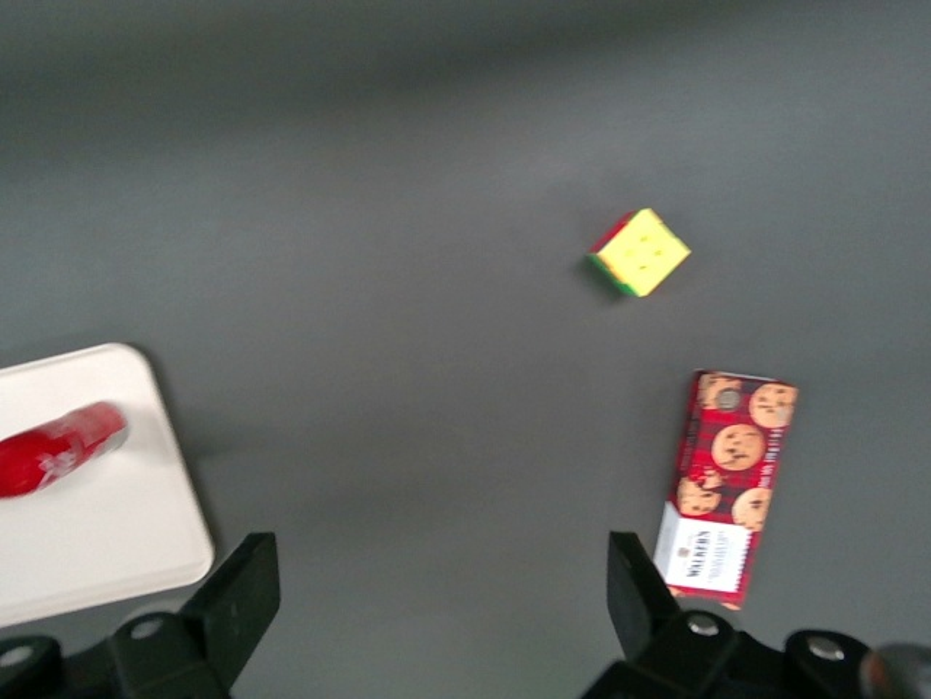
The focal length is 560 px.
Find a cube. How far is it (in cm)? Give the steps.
Position in the image: (637, 254)
Edge pixels: (612, 278), (664, 226)
Apparent size = sqrt((664 - 612)^2 + (278 - 226)^2) = 74 px
True size: about 6.3 cm
Distance from the camera = focal length * true size / apparent size = 560 * 6.3 / 74 = 47.7 cm
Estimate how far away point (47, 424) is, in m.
0.497
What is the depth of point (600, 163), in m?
0.530
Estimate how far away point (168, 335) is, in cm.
55.4
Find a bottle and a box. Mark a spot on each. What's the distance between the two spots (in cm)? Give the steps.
Bottle: at (40, 455), depth: about 46.2 cm
Box: at (738, 421), depth: about 53.8 cm
Offset in the image plane: about 61.7 cm
Depth offset = 53.8 - 46.2 = 7.6 cm
Total distance = sqrt(offset in the image plane^2 + depth offset^2) = sqrt(61.7^2 + 7.6^2) = 62.2 cm
